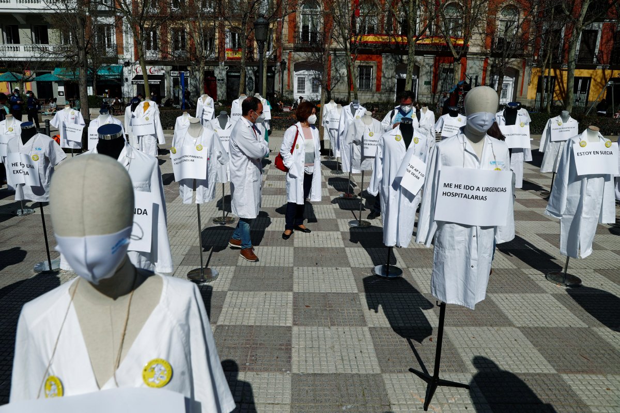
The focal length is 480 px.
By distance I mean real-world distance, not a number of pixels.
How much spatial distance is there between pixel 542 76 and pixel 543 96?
138 inches

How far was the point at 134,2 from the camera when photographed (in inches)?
997

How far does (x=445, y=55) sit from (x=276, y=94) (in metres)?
13.2

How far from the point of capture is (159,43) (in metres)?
36.0

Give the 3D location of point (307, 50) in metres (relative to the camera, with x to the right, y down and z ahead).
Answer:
(-0.21, -11.63, 35.41)

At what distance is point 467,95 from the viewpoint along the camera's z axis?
3.40 m

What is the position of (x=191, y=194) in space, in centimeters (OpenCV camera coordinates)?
(-156, -15, 628)

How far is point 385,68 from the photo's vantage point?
3628 cm

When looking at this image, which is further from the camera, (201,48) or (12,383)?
(201,48)

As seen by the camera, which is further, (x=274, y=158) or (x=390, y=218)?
(x=274, y=158)

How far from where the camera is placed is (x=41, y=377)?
1526 mm

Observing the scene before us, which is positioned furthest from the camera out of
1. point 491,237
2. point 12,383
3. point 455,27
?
point 455,27

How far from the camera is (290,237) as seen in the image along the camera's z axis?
7715mm

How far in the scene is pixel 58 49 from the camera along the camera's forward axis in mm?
35531

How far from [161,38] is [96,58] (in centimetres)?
492

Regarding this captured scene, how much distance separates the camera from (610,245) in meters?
7.52

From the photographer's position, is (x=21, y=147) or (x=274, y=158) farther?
(x=274, y=158)

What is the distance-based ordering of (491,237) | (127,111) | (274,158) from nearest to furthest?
(491,237) < (127,111) < (274,158)

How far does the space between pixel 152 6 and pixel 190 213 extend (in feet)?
67.9

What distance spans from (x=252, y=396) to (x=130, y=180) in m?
2.75

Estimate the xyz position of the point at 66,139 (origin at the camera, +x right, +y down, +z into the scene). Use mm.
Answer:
(-6223, -1722, 12156)

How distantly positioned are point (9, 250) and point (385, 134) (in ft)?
18.6

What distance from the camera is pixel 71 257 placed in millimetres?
1328
